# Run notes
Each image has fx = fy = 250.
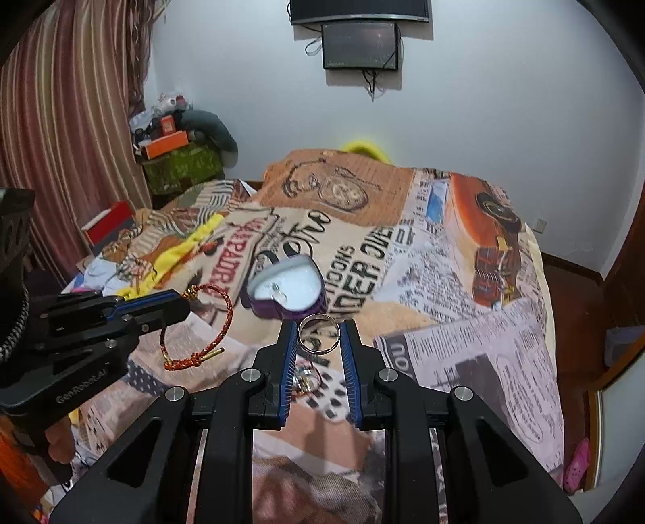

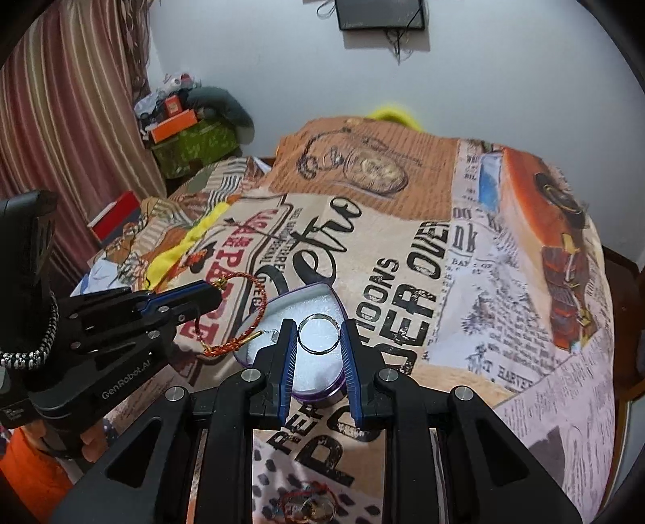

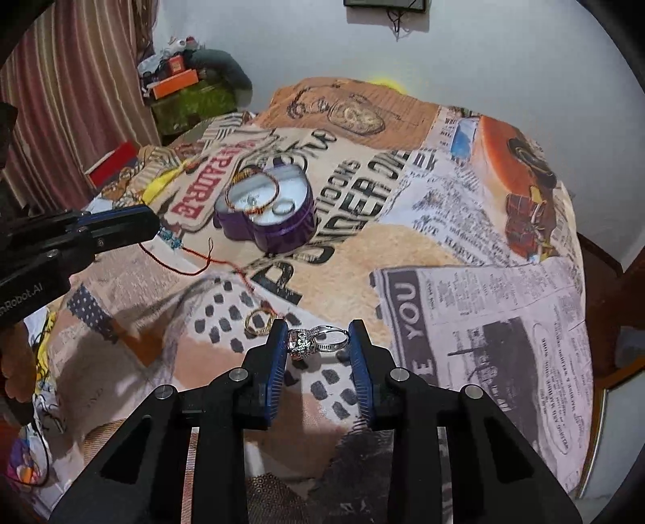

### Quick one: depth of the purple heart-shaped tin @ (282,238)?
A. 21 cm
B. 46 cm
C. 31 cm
A.

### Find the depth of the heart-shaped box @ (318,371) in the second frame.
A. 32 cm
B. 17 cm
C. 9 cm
B.

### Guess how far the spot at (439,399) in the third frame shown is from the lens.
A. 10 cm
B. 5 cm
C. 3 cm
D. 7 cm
D.

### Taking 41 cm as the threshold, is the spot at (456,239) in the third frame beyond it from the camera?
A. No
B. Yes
A.

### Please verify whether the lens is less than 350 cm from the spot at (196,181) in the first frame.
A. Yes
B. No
A.

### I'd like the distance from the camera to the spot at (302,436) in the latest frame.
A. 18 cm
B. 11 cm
B.

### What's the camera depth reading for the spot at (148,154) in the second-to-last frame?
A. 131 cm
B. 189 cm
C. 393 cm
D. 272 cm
A.

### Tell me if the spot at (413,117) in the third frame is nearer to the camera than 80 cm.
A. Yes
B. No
A.

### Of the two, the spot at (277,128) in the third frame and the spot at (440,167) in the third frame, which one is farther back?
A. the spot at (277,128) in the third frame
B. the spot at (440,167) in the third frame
A.

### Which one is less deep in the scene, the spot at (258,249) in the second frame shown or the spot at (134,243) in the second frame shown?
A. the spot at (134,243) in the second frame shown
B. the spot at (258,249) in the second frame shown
B.

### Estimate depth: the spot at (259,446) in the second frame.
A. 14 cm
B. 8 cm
A.

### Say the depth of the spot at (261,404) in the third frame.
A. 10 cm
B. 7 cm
B.

